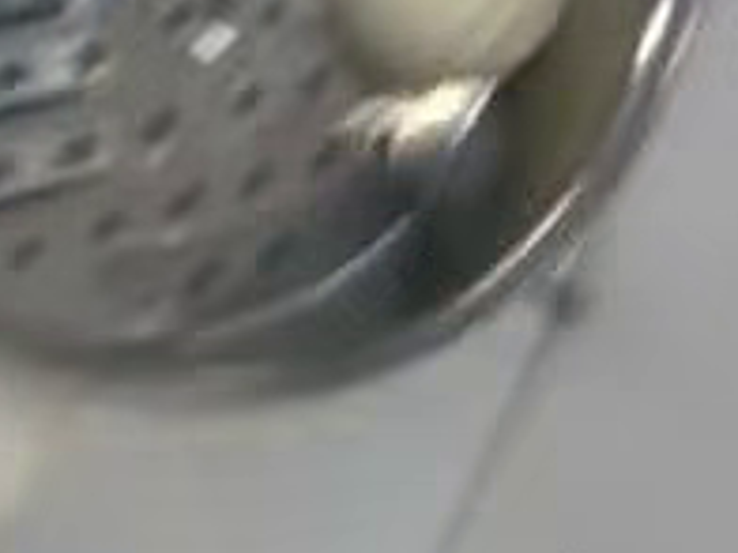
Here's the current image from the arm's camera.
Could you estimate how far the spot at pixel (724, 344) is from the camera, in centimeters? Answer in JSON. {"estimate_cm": 67.5}
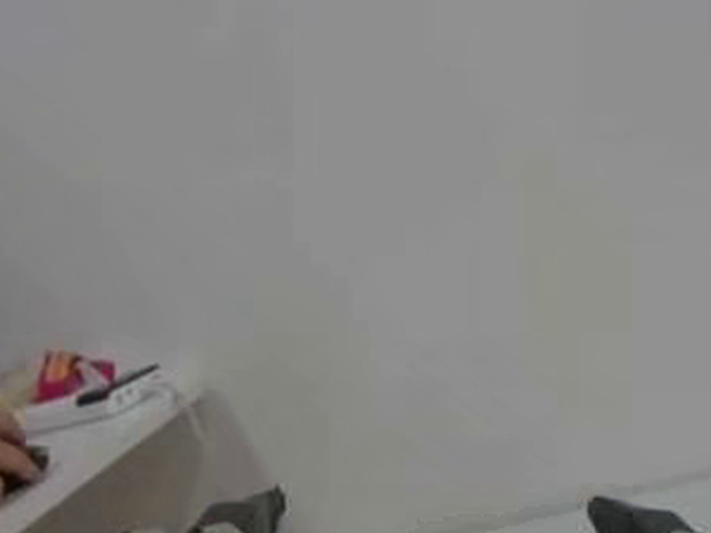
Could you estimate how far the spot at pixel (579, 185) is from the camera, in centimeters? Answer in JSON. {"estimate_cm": 62.9}
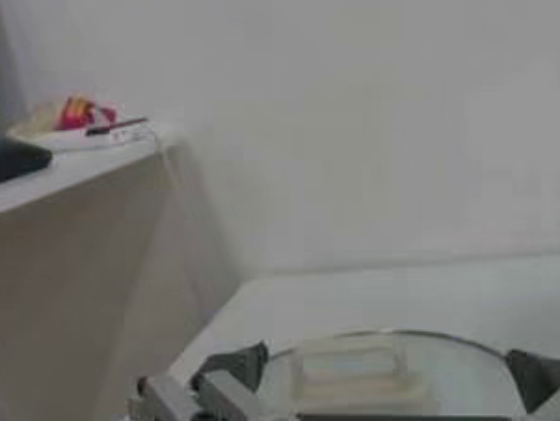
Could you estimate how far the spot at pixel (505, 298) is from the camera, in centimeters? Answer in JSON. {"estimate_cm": 62.0}
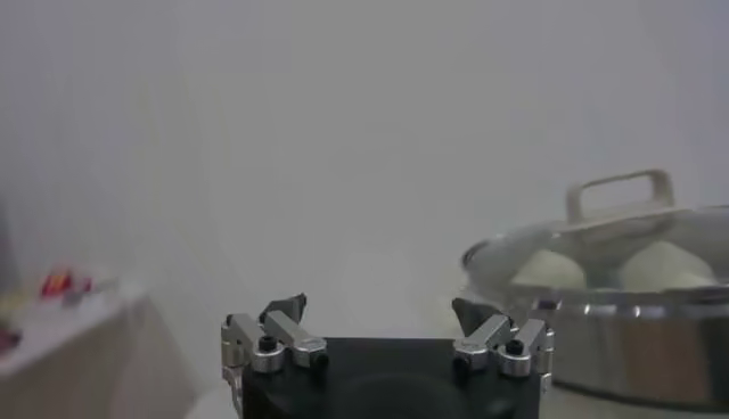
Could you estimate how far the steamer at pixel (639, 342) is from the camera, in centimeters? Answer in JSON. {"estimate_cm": 21.3}
